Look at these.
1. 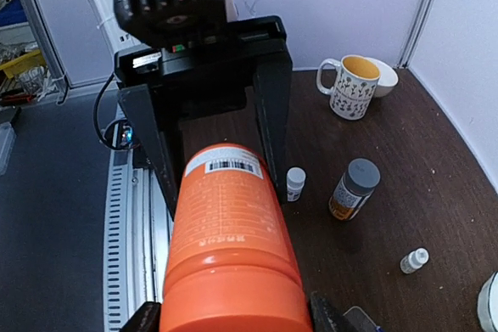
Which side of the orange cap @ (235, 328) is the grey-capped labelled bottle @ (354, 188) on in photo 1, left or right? right
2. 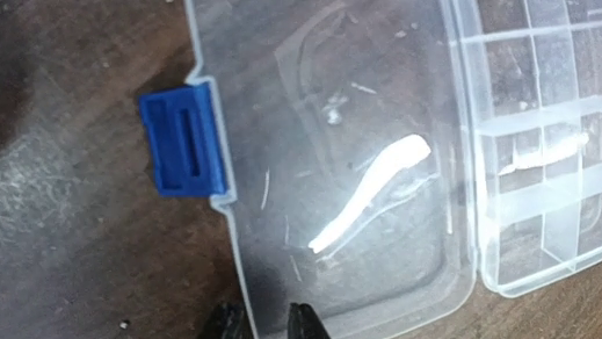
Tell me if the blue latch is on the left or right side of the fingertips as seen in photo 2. left
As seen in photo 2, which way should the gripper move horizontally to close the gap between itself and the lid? right
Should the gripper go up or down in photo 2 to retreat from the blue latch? down
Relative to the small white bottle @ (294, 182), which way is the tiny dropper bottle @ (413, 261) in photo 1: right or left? right
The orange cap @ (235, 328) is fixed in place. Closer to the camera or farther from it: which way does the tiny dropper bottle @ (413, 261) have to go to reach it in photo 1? closer
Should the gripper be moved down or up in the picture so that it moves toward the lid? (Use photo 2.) up
